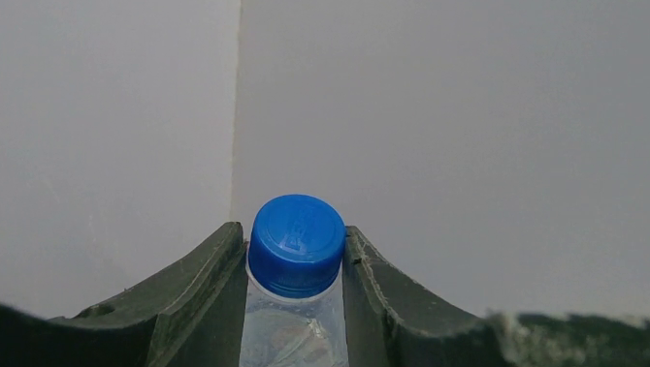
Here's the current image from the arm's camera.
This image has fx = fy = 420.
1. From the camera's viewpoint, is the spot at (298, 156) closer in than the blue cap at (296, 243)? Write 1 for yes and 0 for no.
0
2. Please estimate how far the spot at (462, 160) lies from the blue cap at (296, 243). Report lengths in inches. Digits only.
12.2
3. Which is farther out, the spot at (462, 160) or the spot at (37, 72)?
spot at (462, 160)
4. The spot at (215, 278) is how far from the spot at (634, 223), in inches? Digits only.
15.3
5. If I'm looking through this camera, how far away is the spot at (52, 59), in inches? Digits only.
10.2
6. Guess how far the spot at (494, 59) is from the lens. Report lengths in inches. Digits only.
14.1
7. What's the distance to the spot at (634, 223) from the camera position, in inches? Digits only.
14.2
